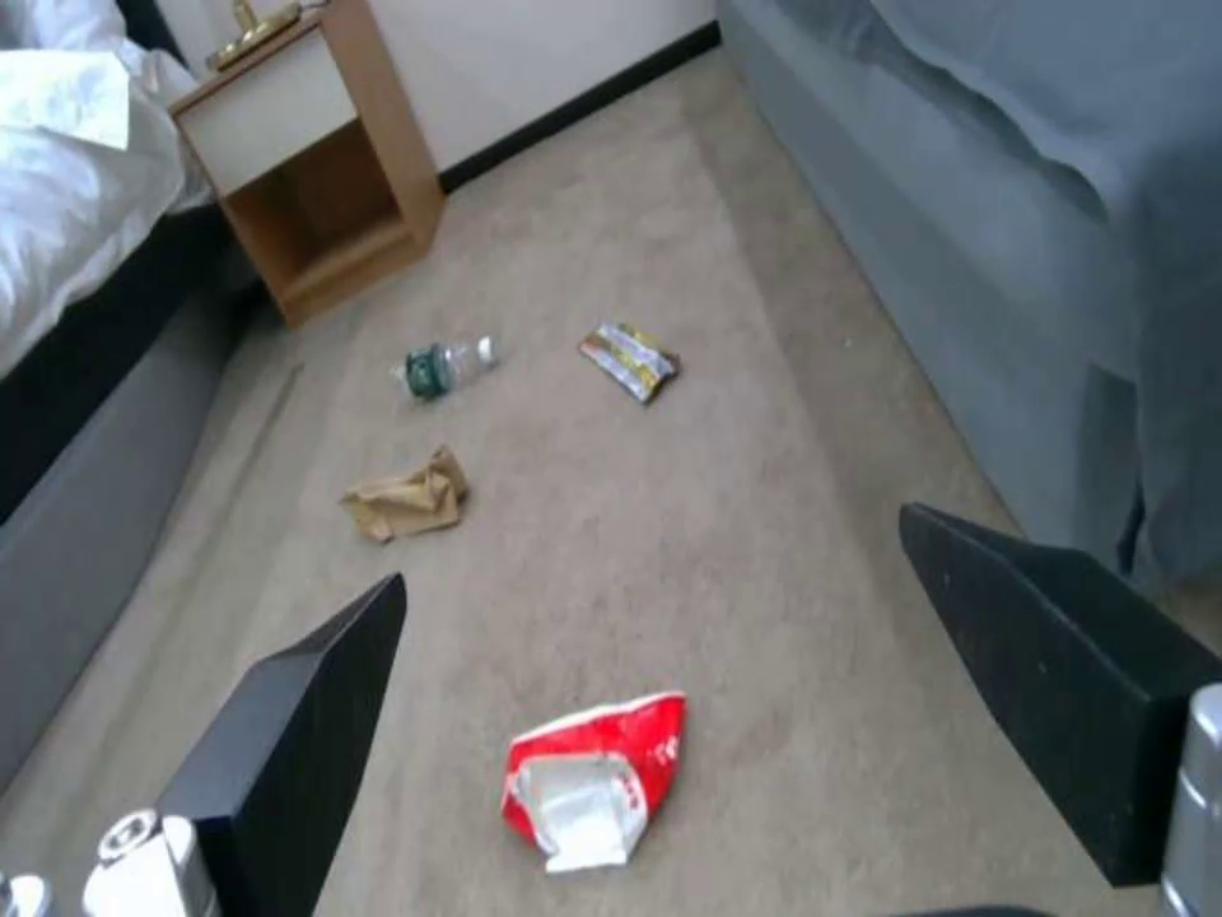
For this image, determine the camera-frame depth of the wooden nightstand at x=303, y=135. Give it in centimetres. 136.4 centimetres
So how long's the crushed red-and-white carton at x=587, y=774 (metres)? 0.138 metres
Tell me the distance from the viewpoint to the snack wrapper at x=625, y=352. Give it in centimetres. 89.5 centimetres
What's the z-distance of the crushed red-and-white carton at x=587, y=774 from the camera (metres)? 0.485 metres
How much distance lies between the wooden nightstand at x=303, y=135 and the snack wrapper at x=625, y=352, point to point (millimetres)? 933 millimetres
